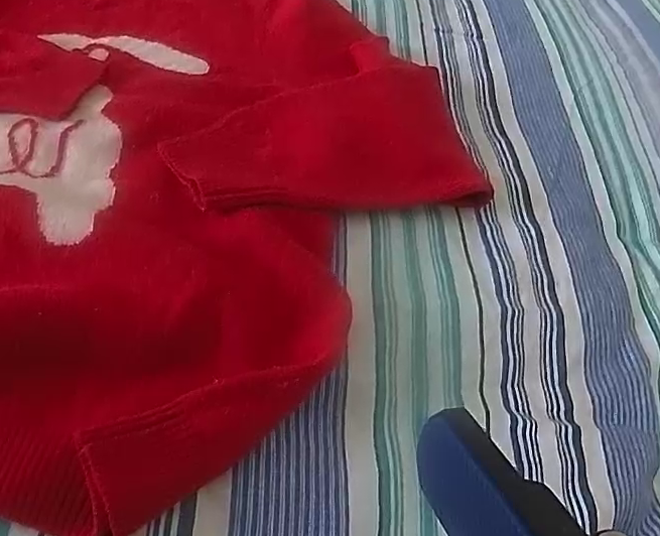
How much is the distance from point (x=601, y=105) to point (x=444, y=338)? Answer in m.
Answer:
0.301
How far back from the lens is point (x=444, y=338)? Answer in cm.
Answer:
33.1
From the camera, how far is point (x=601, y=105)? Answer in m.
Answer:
0.497
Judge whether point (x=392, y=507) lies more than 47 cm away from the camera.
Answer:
no
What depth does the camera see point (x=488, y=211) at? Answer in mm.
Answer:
391
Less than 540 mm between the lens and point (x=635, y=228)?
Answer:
yes
